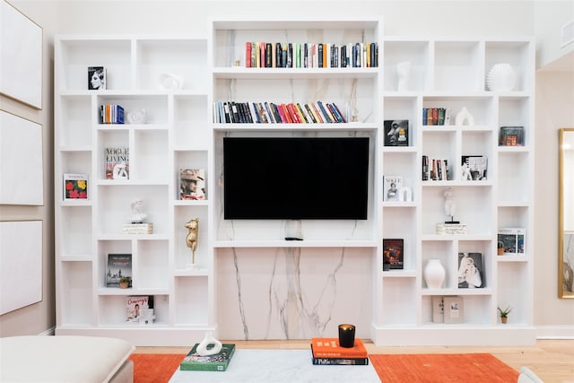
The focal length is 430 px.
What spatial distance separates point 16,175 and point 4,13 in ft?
3.51

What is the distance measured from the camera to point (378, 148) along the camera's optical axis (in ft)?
11.3

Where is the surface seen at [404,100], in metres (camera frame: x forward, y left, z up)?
(3.61, -0.98, 0.76)

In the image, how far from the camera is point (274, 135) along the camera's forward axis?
362 centimetres

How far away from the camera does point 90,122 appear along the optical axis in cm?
363

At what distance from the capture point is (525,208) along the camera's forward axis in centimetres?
354

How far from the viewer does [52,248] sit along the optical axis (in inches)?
139

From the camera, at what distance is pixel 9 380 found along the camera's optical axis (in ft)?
5.32

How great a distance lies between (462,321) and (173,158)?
2718 mm

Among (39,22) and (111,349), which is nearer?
(111,349)

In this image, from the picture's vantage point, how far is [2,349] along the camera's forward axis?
192 centimetres

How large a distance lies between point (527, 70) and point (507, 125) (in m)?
0.46

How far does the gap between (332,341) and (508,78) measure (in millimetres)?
2650

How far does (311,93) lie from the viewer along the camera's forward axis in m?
3.63

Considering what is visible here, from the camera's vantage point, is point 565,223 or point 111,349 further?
point 565,223

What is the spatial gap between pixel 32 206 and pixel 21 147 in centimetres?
48

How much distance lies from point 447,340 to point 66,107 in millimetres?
3657

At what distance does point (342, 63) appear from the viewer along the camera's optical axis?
137 inches

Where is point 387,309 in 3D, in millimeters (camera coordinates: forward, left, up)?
(3582, -831, -976)

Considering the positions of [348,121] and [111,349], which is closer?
[111,349]

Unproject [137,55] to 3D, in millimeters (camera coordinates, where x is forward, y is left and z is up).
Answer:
(3477, 1204, 1099)
